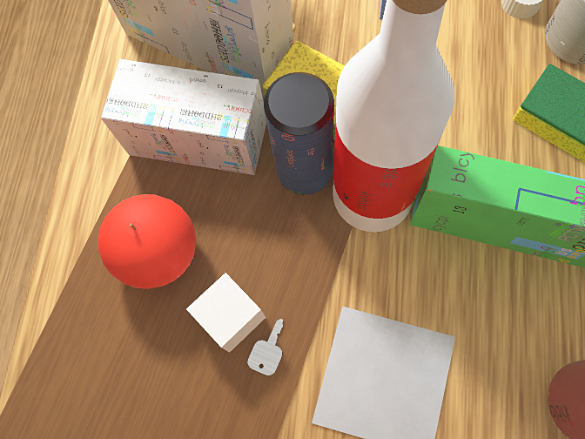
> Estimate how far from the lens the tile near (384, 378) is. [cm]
Roughly 50.0 cm.
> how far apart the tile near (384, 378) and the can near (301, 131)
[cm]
Roughly 22.4 cm.
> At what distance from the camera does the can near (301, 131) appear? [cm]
Roughly 43.1 cm.
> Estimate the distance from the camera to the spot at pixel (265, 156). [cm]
Roughly 57.0 cm.
